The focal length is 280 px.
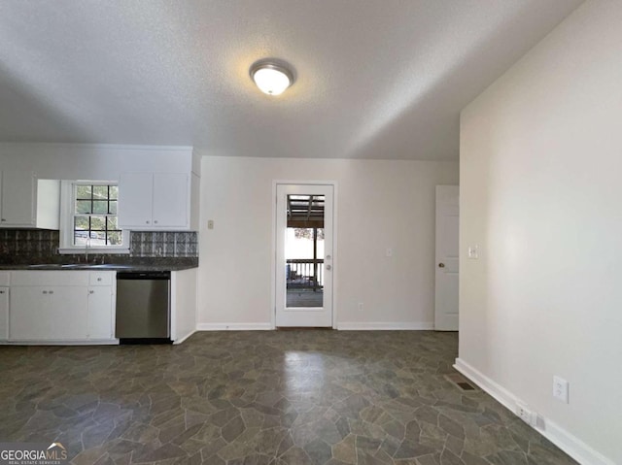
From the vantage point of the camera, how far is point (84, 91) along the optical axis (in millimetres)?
2258

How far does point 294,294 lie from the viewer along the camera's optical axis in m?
3.96

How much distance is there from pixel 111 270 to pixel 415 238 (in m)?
3.86

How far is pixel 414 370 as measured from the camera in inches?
104

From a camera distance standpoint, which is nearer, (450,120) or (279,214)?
(450,120)

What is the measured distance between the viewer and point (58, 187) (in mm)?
3752

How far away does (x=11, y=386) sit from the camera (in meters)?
2.28

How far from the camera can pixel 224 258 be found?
3.88 meters

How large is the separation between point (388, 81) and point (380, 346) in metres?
2.73

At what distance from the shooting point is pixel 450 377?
249cm

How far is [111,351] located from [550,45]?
4520mm

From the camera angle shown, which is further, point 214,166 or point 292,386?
point 214,166

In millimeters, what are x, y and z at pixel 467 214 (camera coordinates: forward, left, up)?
(2518, -1399, 165)

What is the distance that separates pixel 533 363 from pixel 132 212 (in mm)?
4176

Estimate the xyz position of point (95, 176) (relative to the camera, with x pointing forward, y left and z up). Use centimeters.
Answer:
(352, 268, 70)

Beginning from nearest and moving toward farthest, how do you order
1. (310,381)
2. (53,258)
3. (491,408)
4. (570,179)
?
(570,179)
(491,408)
(310,381)
(53,258)

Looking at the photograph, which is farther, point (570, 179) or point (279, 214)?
point (279, 214)

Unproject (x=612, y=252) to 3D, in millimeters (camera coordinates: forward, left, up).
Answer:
(1367, -1461, -99)

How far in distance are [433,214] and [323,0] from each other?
3246 millimetres

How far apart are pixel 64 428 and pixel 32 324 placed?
2093mm

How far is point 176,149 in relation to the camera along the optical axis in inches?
140

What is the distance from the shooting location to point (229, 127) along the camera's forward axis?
2941 mm

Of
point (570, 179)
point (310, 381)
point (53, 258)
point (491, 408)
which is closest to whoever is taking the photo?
point (570, 179)
